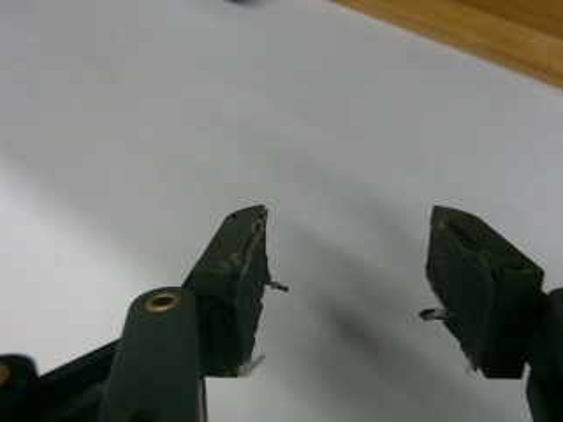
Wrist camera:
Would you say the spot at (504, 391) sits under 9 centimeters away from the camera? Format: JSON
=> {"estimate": false}
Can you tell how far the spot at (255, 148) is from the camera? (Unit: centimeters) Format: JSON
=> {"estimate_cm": 17.8}
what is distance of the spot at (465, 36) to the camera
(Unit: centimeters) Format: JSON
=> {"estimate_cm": 18.5}
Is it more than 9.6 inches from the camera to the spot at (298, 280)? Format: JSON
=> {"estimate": false}
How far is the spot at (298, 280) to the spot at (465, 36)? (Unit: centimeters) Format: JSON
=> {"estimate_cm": 14.9}
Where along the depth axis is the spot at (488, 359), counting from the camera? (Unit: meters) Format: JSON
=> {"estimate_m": 0.071}
